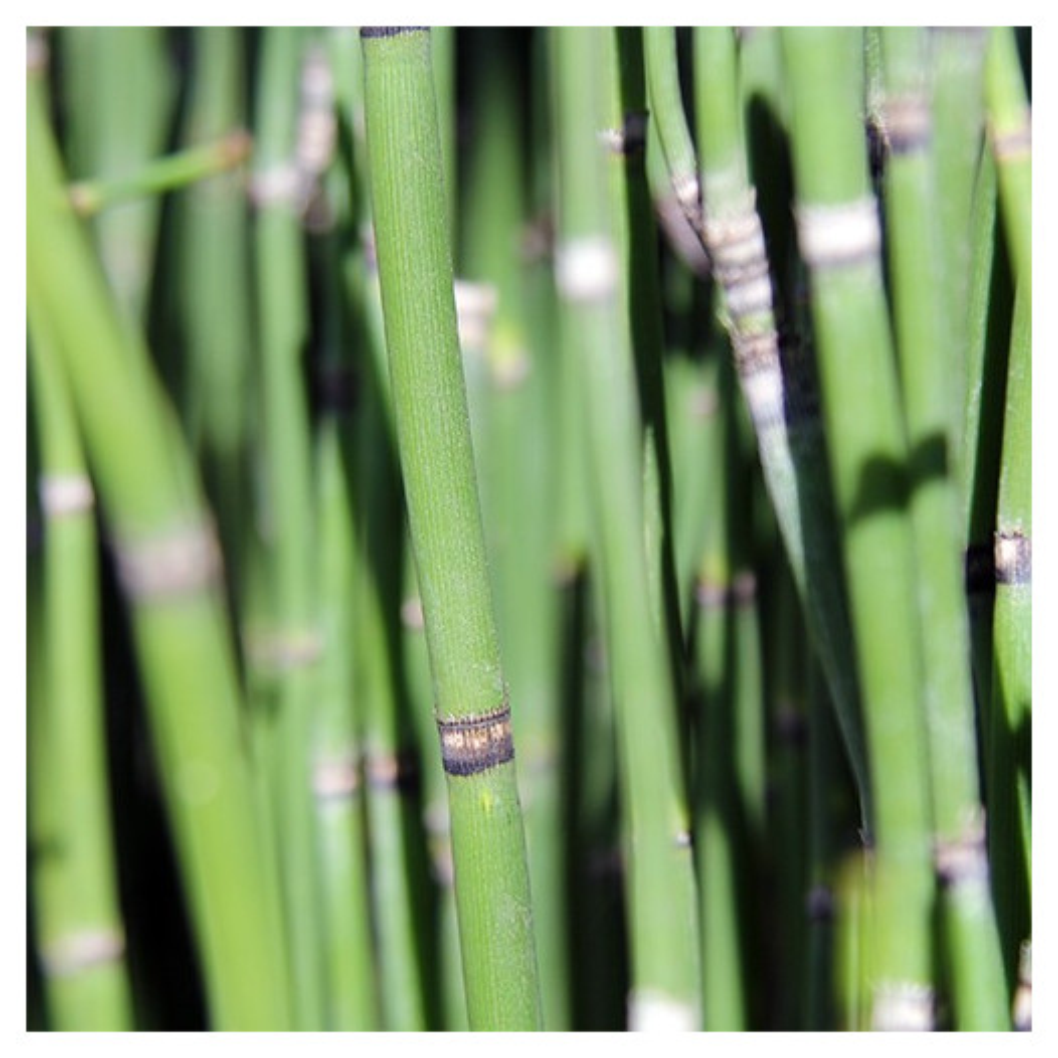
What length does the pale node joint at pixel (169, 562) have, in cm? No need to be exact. 1
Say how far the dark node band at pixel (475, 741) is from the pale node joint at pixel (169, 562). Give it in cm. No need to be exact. 4
